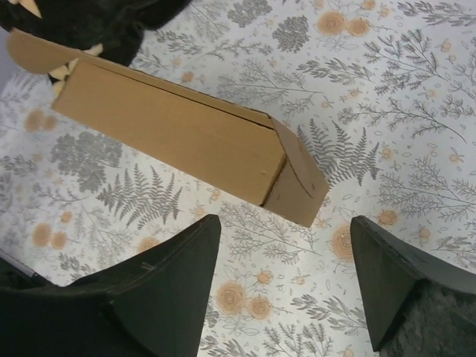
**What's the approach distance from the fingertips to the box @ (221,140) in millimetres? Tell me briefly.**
That'd be 114 mm.

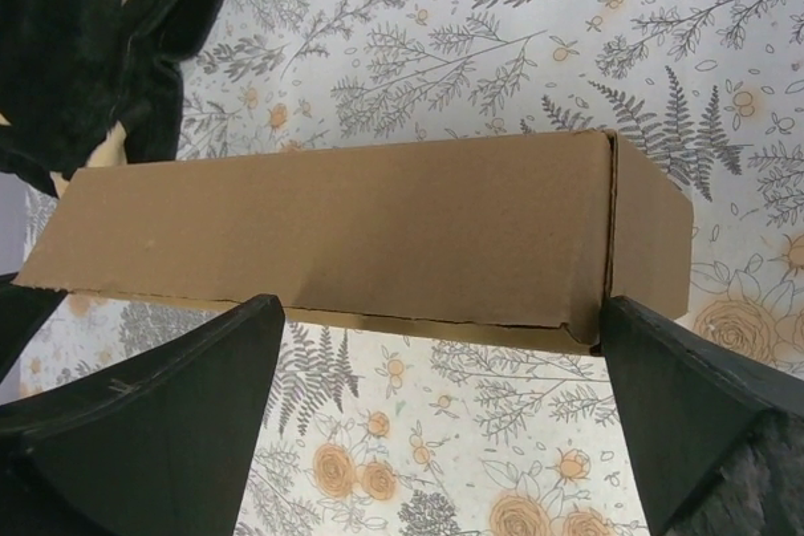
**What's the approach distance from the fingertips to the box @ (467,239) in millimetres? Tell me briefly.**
That'd be 17 mm.

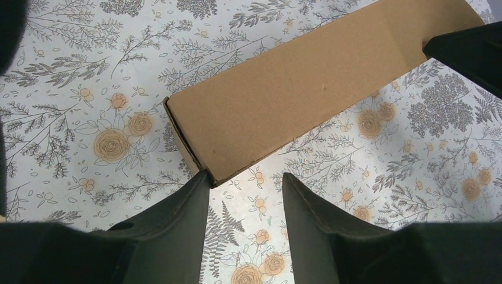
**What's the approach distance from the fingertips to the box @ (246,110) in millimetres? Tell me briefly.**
That'd be 35 mm.

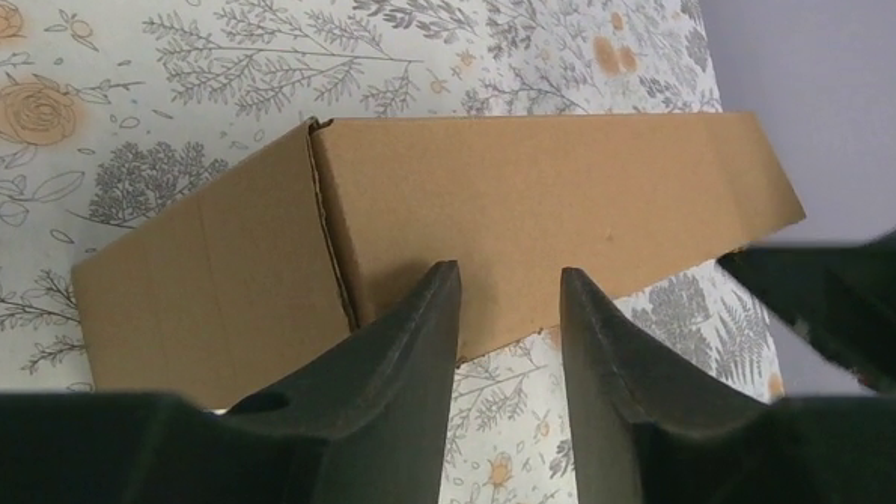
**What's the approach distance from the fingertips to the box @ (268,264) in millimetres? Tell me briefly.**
That'd be 7 mm.

